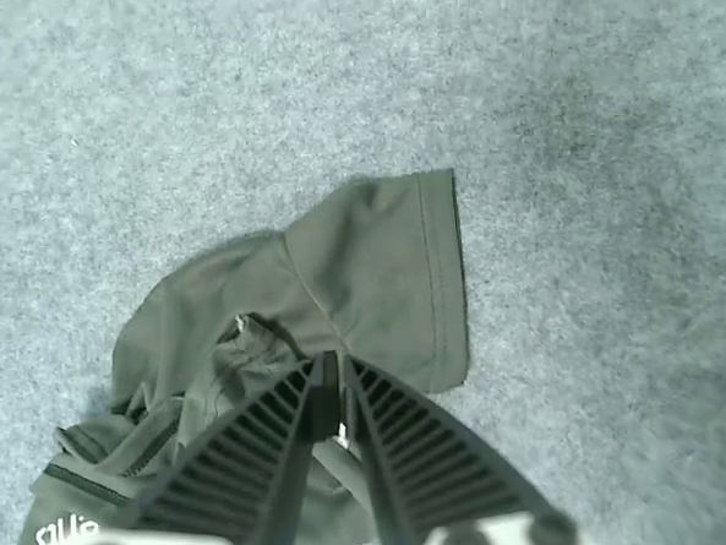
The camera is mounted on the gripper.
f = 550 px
When you look at this photo, can you tell me which of the two, the surface at (26, 99) or the surface at (489, 121), is positioned farther away from the camera that took it? Format: JSON
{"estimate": "surface at (26, 99)"}
Work out how far the surface at (337, 39) is from the crumpled olive shirt at (349, 273). Answer in m. Round it. Format: JSON
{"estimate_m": 0.13}
depth of the crumpled olive shirt at (349, 273)
Answer in m. Round it. Format: JSON
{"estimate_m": 0.29}
Distance of the surface at (332, 304) from the lens? Answer in m. Round it. Format: JSON
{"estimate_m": 0.29}
Give me the direct distance from the surface at (342, 341) to the surface at (332, 304). Answer in m. Round it. Format: JSON
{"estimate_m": 0.02}
For this image, determine the depth of the surface at (337, 39). Answer in m. Round it. Format: JSON
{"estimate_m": 0.32}
